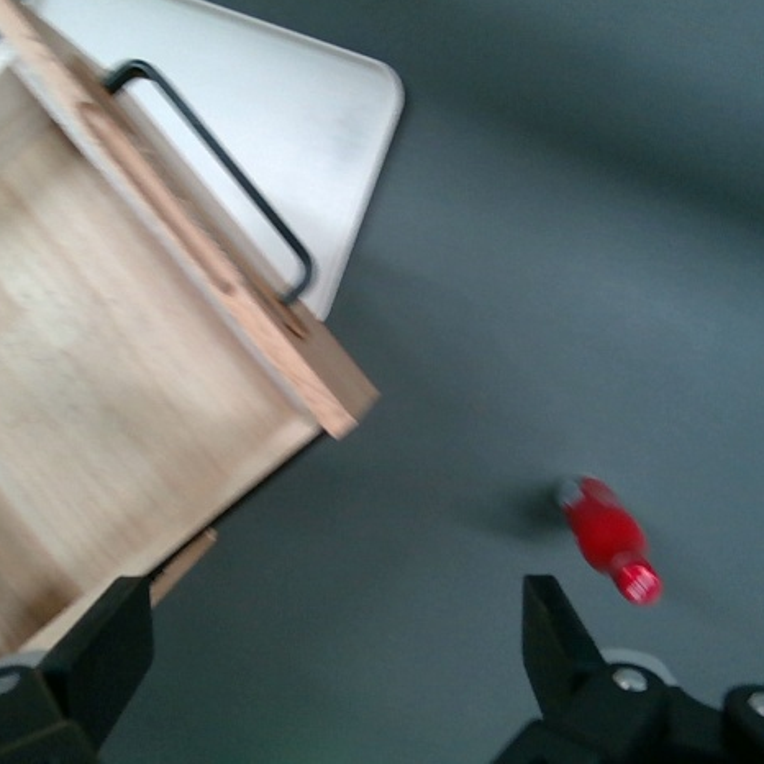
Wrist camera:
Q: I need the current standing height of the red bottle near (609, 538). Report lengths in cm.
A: 19.3 cm
